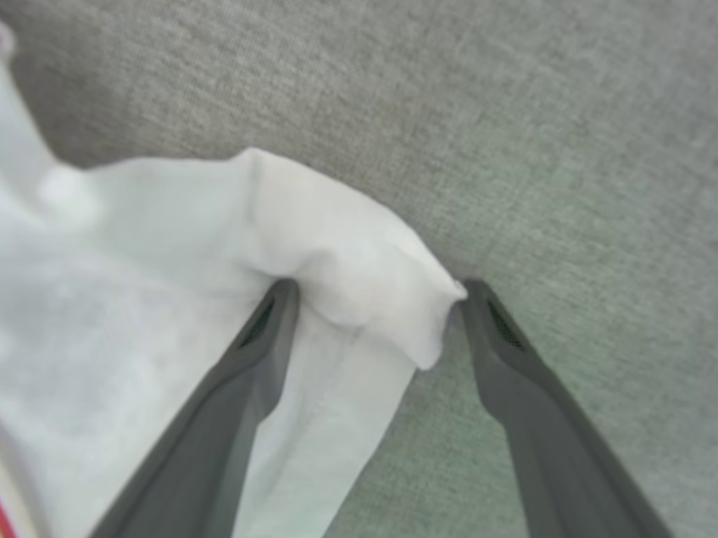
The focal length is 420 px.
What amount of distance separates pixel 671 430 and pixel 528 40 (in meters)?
0.110

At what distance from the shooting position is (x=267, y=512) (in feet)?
0.343

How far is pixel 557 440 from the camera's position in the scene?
64 mm

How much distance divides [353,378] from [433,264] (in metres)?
0.033

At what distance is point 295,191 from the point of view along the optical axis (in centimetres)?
8.0

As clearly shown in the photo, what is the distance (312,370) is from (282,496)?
3.6cm

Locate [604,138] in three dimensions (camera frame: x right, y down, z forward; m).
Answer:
(0.051, -0.027, 0.084)

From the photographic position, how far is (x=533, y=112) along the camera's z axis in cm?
8.1

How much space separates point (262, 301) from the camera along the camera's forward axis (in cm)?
8.9

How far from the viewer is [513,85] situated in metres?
0.079

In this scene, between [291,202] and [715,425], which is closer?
[291,202]

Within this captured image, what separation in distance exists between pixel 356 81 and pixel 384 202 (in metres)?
0.023

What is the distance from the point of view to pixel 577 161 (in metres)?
0.085

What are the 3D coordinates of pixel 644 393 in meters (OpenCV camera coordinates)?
(0.075, 0.033, 0.104)

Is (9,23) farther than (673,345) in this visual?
No

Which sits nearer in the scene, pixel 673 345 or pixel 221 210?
pixel 221 210

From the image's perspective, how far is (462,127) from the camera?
81 millimetres

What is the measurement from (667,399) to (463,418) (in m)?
0.057

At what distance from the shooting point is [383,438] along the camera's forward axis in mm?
102

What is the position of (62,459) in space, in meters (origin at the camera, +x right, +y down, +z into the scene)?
(-0.070, 0.045, 0.097)

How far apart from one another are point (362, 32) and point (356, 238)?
3.8 centimetres
